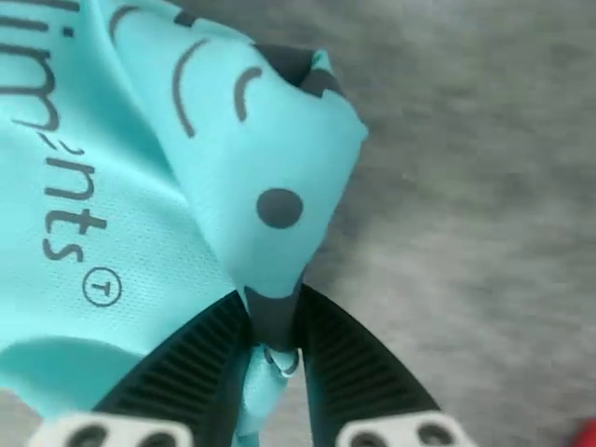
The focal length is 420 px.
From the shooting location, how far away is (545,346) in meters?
0.17

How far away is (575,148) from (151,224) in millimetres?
136

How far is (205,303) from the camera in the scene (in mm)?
137

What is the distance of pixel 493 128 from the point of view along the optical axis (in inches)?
5.22

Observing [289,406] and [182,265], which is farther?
[289,406]

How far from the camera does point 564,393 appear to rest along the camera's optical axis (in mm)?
180

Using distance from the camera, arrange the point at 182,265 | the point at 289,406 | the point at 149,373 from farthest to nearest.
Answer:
1. the point at 289,406
2. the point at 182,265
3. the point at 149,373

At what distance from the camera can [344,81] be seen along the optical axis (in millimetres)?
128

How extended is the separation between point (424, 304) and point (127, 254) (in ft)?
0.36

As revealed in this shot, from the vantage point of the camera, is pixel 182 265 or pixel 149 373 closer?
pixel 149 373

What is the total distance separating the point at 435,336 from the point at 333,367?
89 mm

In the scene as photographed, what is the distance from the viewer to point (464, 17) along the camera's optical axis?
0.12m

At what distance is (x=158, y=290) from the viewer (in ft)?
0.45

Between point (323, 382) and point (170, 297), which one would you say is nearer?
point (323, 382)

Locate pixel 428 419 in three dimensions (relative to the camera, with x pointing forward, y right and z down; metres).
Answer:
(0.076, 0.022, 0.035)

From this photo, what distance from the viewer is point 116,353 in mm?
142

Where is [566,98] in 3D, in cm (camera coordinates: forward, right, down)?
(12.8, 7.9, -3.8)

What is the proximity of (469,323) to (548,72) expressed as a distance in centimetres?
9.4

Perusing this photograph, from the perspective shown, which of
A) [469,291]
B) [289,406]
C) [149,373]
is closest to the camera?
[149,373]

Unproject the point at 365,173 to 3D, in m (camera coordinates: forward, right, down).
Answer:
(0.140, 0.020, -0.017)

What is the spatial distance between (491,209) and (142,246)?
11.6 cm

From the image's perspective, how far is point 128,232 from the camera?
131mm

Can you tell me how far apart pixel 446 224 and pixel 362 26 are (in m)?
0.07
